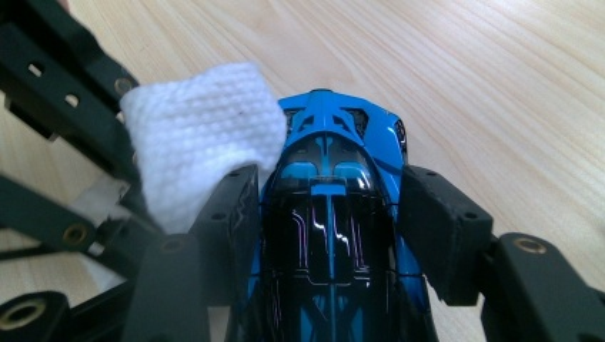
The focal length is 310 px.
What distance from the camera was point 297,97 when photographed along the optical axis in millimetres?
136

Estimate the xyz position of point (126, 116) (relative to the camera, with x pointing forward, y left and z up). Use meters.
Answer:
(0.088, 0.050, 0.016)

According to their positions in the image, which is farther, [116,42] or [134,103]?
[116,42]

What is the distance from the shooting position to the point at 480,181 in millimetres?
140

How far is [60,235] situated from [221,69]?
61 millimetres

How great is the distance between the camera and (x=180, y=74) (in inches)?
7.06

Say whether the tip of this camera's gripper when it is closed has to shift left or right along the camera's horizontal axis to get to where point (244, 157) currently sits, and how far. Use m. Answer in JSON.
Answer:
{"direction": "left", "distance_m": 0.025}

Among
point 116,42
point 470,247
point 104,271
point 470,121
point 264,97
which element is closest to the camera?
point 470,247

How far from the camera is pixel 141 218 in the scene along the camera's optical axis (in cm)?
9.7

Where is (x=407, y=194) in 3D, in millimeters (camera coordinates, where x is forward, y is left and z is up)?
(87, -29, -7)

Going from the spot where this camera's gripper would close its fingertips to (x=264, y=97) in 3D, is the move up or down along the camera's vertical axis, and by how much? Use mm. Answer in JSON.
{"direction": "up", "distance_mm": 27}

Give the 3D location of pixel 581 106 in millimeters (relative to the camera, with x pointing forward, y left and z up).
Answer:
(158, -144, 33)

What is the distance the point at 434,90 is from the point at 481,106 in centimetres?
2.5

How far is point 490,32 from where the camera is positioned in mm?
188

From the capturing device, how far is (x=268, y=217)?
93 millimetres

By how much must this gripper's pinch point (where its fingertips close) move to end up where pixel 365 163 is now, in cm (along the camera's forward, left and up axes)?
(0.2, -1.5, 0.9)

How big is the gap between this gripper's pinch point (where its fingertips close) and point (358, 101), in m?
0.05

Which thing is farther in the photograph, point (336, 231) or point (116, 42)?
point (116, 42)

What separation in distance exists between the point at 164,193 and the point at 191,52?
13.7 cm

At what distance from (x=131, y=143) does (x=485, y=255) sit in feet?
0.33

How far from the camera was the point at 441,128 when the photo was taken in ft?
0.51

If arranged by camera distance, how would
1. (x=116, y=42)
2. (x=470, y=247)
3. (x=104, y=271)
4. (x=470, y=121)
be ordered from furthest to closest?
(x=116, y=42)
(x=470, y=121)
(x=104, y=271)
(x=470, y=247)

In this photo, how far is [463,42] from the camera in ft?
0.61

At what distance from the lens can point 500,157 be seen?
0.479 feet

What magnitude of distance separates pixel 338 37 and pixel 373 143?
100mm

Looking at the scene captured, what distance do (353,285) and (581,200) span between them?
4.87 inches

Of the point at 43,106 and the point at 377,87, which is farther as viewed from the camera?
the point at 377,87
